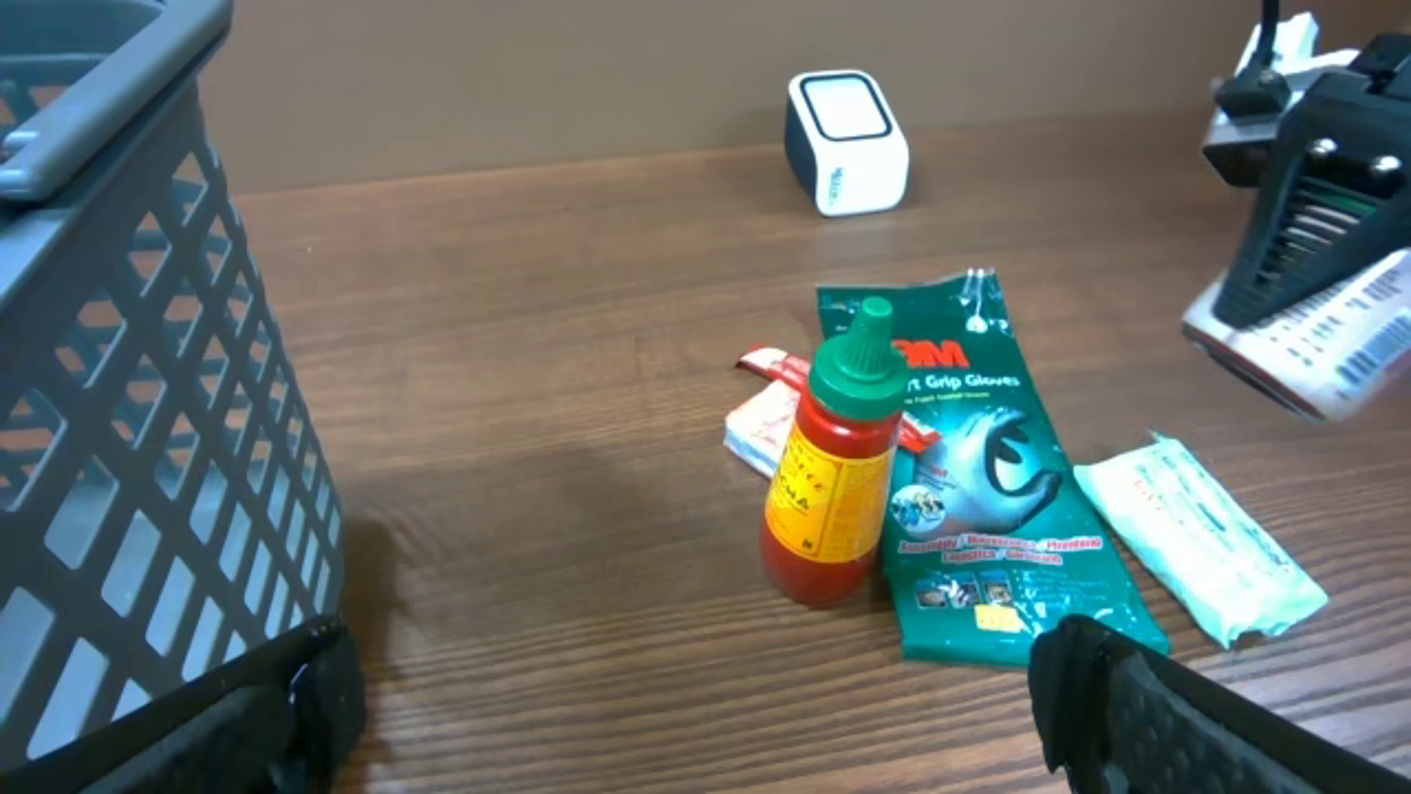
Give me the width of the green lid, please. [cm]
3.5 cm
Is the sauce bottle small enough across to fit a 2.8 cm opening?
No
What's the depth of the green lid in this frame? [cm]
28.6 cm
